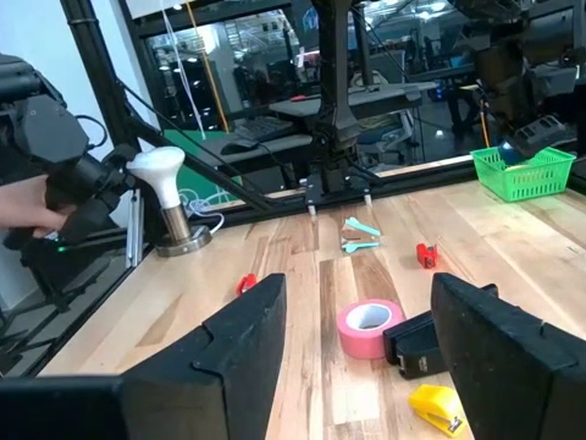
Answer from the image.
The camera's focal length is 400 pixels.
Tell me how to nudge the arm so it's aiming right at the pink tape. Use a full sentence.
=> The gripper is lined up with the pink tape once it moves 2.8 centimeters to the right and 15.8 centimeters down.
how much further does the gripper need to advance to be level with the pink tape
Use a full sentence.
=> The along-axis distance from the fingertips to the pink tape works out to 22.2 centimeters.
